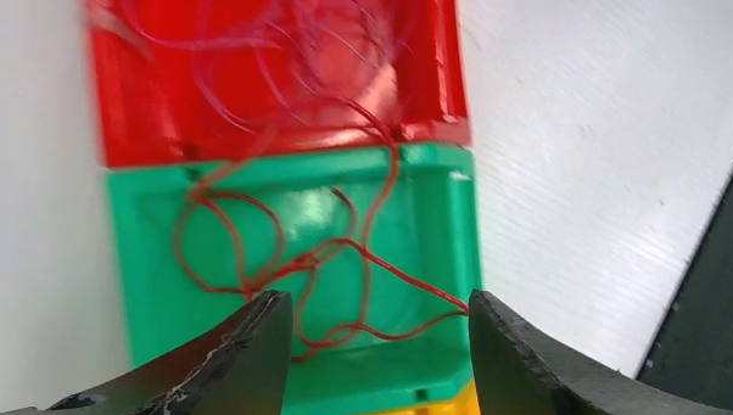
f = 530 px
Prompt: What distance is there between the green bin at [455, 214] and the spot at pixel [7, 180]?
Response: ~9.3 in

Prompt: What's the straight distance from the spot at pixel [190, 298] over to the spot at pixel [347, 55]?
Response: ~6.4 in

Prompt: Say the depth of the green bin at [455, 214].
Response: ~11.0 in

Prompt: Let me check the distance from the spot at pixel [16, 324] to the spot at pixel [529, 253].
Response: ~11.8 in

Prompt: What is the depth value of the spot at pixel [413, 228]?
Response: ~12.5 in

